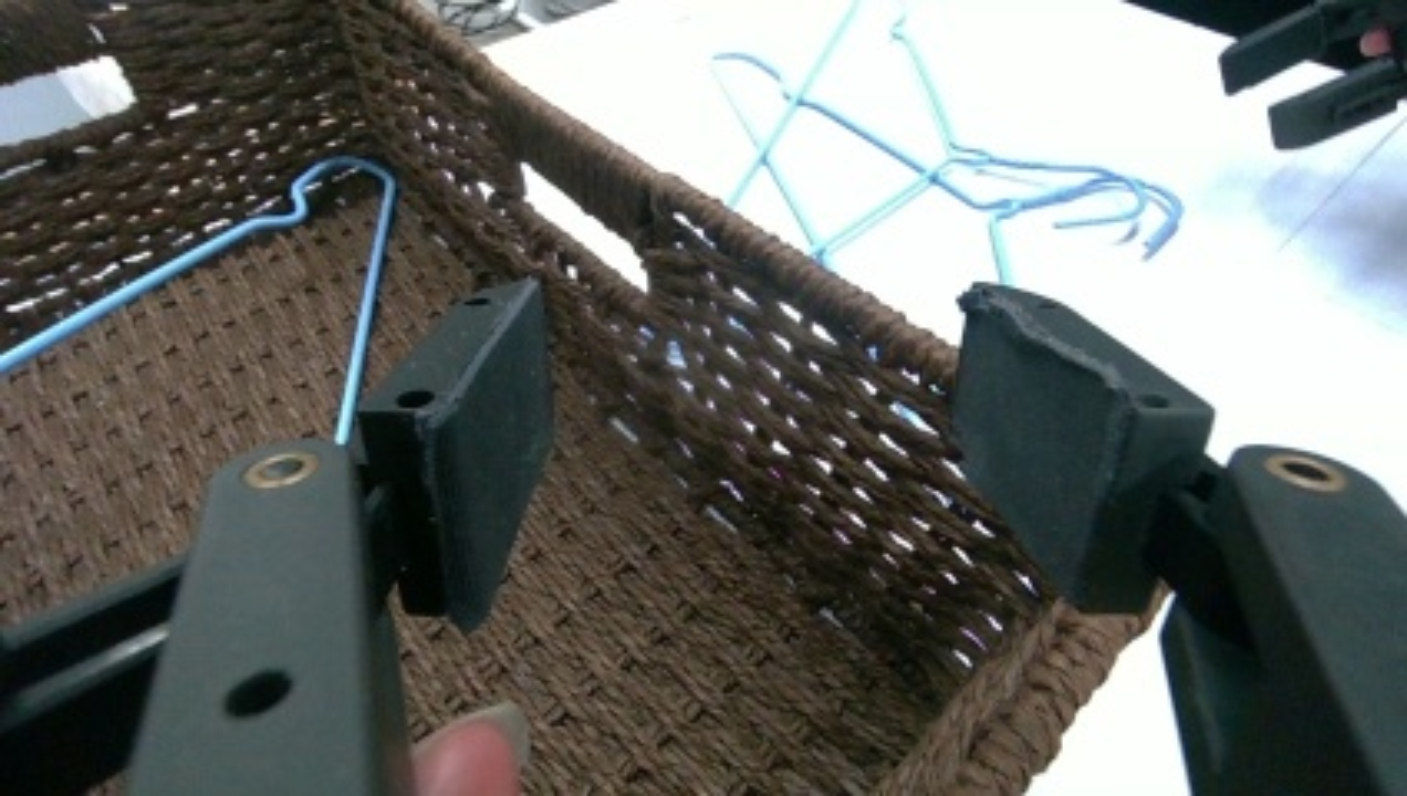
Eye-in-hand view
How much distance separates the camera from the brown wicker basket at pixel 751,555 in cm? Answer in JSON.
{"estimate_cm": 24.5}
